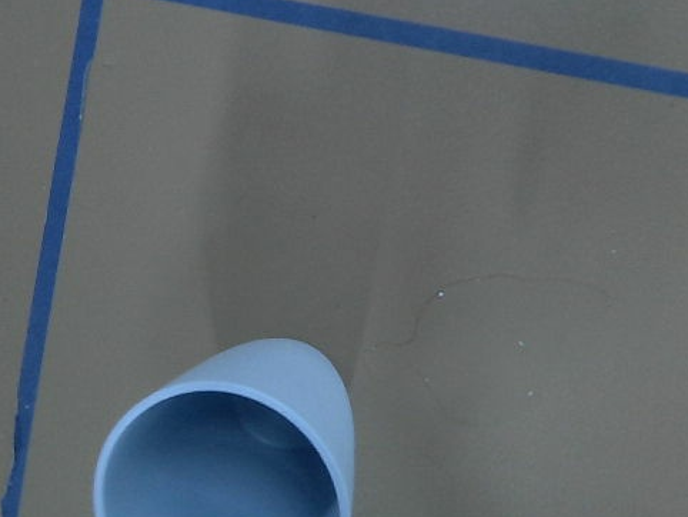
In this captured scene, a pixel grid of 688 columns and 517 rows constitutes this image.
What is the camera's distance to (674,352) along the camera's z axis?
286 millimetres

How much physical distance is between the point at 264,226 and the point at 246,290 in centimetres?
3.1

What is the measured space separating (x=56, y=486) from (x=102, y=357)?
0.231ft

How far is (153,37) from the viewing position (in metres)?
0.29

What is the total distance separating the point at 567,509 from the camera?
0.30 meters

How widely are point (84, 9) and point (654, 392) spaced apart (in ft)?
0.99

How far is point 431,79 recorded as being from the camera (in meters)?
0.28

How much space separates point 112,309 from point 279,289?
8.1cm

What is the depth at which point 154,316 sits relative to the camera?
0.31m

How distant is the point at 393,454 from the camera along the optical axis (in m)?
0.30

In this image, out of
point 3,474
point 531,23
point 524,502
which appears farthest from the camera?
point 3,474

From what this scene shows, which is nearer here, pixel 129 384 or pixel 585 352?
pixel 585 352

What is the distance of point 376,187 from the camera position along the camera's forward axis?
0.29 metres

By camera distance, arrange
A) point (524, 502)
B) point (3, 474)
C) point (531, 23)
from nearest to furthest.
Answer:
point (531, 23), point (524, 502), point (3, 474)

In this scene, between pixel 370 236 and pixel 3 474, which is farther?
pixel 3 474

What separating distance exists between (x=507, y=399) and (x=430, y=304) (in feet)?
0.18

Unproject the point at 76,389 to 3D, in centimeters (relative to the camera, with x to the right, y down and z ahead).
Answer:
(-12.8, 6.3, 31.5)

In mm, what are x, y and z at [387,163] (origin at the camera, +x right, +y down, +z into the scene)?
(19, -42, 287)

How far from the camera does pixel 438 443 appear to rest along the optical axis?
301mm

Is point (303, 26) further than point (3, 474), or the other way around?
point (3, 474)

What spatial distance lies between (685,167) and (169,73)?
0.23m

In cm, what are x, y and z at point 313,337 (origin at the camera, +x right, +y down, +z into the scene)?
(-1.4, 3.6, 30.0)

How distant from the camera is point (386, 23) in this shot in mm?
279
